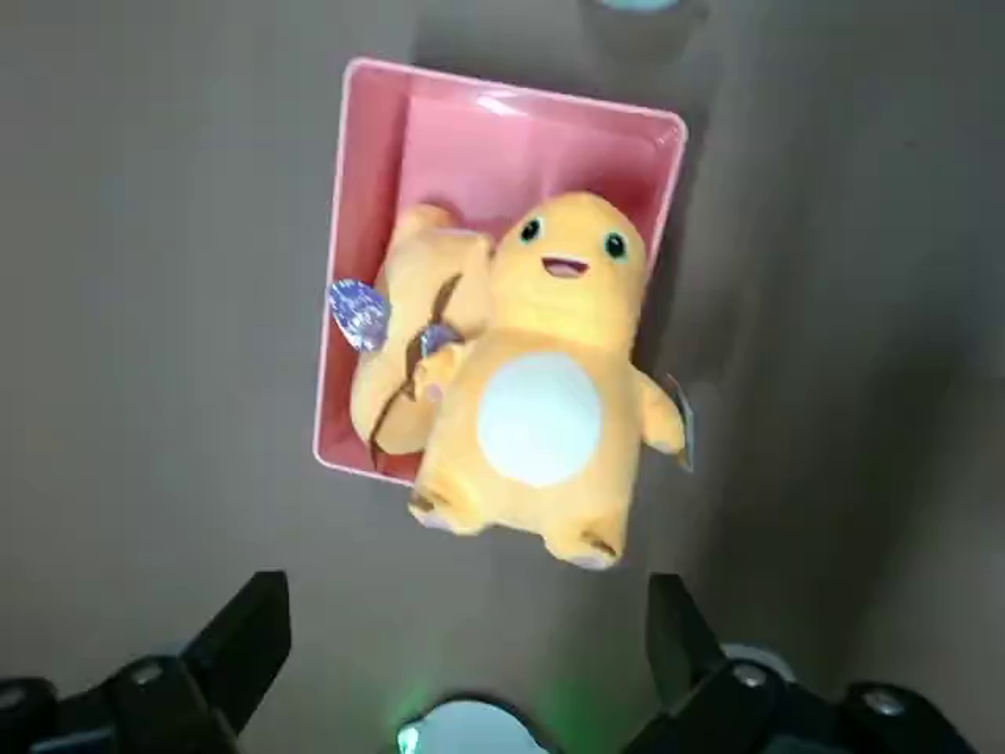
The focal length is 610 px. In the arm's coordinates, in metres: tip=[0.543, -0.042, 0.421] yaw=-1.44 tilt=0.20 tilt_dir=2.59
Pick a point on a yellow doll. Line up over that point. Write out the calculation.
Yellow doll: at (545, 415)
Where the gripper would land: (546, 360)
Error right in the picture: about 0.001 m
Error up in the picture: about -0.028 m
Picture right, in the arm's axes = (cos(yaw), sin(yaw)) = (cos(-1.44), sin(-1.44)) = (0.130, -0.991)
Picture up, in the arm's axes = (-sin(yaw), cos(yaw)) = (0.991, 0.130)
Move = error right * picture right + error up * picture up = 0.001 * (0.130, -0.991) + (-0.028) * (0.991, 0.130) = (-0.028, -0.005) m
Goal = tip + move = (0.543, -0.042) + (-0.028, -0.005) = (0.515, -0.047) m
Distance to move = sqrt((-0.028)^2 + (-0.005)^2) = 0.028 m
Lined up before the move (within 0.02 m)? 0.028 >= 0.02, so no
